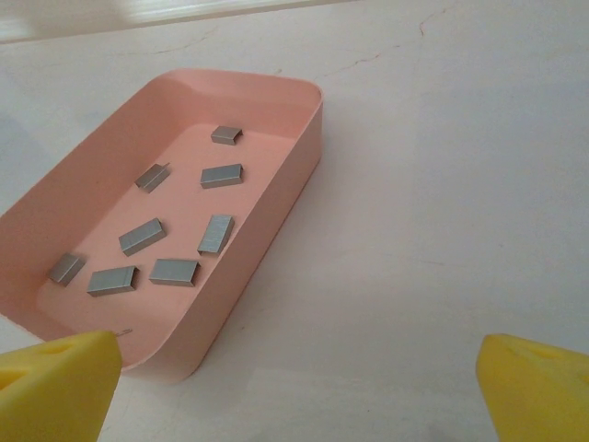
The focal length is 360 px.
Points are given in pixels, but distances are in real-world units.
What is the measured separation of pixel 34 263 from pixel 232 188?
12.0 cm

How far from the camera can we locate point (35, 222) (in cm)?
20.0

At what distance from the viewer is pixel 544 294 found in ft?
0.512

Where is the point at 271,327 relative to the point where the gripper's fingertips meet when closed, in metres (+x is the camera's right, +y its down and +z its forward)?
(-0.011, 0.016, 0.076)

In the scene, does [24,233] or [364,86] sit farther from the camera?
[364,86]

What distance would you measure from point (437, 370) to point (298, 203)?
112 mm

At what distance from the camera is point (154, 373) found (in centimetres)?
13.6

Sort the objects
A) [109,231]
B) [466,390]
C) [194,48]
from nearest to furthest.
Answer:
[466,390] → [109,231] → [194,48]

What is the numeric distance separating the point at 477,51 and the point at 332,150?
148 mm

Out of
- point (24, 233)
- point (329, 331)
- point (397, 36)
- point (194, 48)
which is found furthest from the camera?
point (194, 48)

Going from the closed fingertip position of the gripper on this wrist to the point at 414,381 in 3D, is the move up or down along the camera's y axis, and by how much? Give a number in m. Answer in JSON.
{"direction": "down", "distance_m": 0.031}

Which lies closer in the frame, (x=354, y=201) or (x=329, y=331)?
(x=329, y=331)

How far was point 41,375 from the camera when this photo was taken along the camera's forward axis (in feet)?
0.224

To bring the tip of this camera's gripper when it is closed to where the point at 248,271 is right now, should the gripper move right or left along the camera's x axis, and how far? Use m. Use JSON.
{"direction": "left", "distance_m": 0.023}

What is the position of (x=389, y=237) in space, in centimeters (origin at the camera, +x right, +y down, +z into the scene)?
(5.0, 0.8, 18.8)

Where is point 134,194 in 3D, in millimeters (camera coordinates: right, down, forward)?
(-108, -18, 245)

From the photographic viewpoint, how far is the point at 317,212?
20.7 centimetres

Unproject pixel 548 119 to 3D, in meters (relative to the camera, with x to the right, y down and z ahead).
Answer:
(0.157, -0.062, 0.219)

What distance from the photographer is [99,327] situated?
184mm

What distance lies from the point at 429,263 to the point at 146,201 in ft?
0.585

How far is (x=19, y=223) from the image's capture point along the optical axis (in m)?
0.193

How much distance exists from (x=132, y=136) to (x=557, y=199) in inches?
10.01

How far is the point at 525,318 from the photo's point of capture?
0.151 metres

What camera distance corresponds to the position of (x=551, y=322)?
0.148 metres

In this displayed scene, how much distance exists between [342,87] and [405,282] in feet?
0.554

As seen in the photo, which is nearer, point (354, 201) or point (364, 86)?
point (354, 201)

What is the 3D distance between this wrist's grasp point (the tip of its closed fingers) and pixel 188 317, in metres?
0.060
